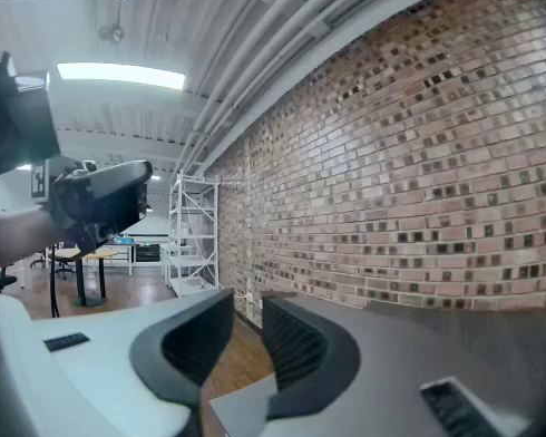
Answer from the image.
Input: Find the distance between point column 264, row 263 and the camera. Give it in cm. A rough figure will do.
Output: Approx. 156 centimeters.
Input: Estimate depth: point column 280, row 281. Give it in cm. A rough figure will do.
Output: Approx. 139 centimeters.
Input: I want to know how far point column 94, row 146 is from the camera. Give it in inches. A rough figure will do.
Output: Approx. 76 inches.
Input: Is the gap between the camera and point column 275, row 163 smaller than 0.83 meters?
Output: No.
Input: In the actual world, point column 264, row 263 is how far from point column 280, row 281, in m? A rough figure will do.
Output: Approx. 0.25 meters.
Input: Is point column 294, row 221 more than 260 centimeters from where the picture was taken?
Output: No.
